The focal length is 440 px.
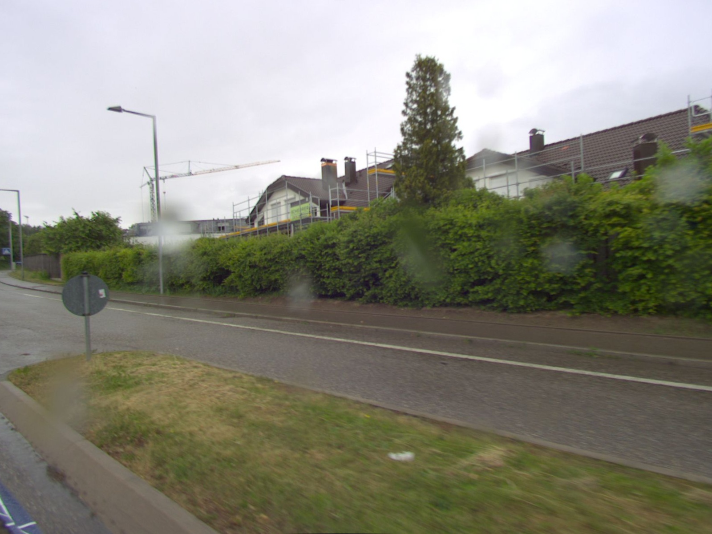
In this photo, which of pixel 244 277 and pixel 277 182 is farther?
pixel 277 182

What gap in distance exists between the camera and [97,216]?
37094 millimetres

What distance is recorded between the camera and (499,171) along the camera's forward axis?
811 inches

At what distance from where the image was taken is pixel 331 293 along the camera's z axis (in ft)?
47.4

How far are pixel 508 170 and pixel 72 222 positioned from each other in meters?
34.8

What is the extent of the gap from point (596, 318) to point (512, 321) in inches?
63.8

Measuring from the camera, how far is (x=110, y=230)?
37074 mm

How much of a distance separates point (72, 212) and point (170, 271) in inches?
836

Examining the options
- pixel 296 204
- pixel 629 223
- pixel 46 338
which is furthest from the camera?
pixel 296 204

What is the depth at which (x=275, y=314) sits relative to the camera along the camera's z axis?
13.5 meters

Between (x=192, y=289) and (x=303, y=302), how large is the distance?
8.01 meters

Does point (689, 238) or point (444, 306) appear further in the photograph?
point (444, 306)

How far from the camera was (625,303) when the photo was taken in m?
9.18

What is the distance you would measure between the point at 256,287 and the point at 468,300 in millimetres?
8123

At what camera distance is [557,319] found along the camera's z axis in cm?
955

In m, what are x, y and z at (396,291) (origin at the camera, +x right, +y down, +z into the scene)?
(1.10, 0.64, 12.09)

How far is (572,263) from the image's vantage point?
9.55 metres

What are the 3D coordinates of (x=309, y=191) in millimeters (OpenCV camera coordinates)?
(-2886, -4591, 27693)

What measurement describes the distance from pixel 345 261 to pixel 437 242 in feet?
10.3

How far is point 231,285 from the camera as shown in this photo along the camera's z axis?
1753 cm

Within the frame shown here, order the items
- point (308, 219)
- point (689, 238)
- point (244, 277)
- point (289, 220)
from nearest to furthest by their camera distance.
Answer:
point (689, 238), point (244, 277), point (308, 219), point (289, 220)

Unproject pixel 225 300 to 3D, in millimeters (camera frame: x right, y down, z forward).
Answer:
(-5115, 1254, 17202)
